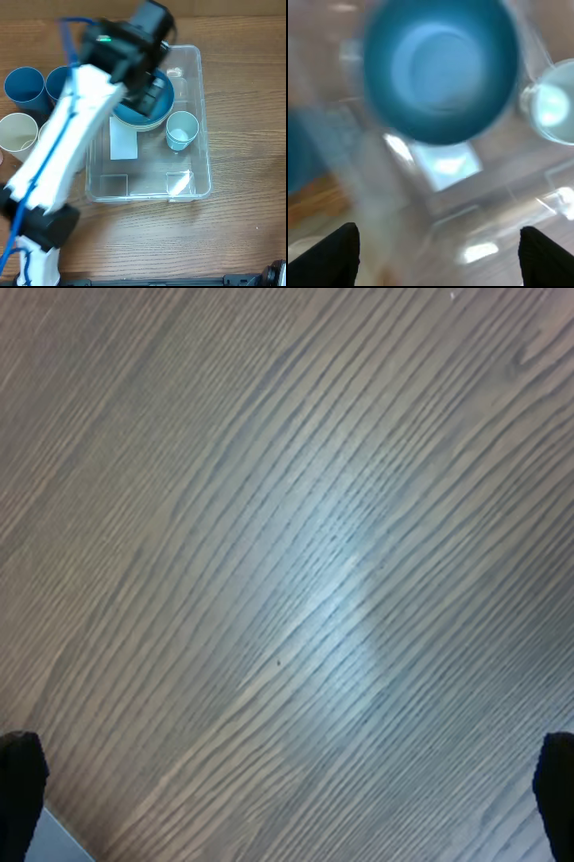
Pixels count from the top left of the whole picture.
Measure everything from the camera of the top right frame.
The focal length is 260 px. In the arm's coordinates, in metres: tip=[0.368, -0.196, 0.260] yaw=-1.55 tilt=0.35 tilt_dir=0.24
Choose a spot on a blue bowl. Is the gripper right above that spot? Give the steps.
Blue bowl: pixel (440, 67)
Where the gripper would land: (456, 145)
Offset right in the image ≈ -0.019 m
Offset up in the image ≈ 0.100 m
Image right, in the arm's axes = (cos(yaw), sin(yaw)) = (cos(-1.55), sin(-1.55)) = (0.021, -1.000)
Image up, in the arm's axes = (-sin(yaw), cos(yaw)) = (1.000, 0.021)
Move = offset right × image right + offset up × image up = -0.019 × (0.021, -1.000) + 0.100 × (1.000, 0.021) = (0.100, 0.021) m
New position = tip + move = (0.368, -0.196) + (0.100, 0.021) = (0.468, -0.175) m
Distance to move = √(0.100² + 0.021²) = 0.102 m
Lined up (within 0.02 m)? 0.102 ≥ 0.02, so no
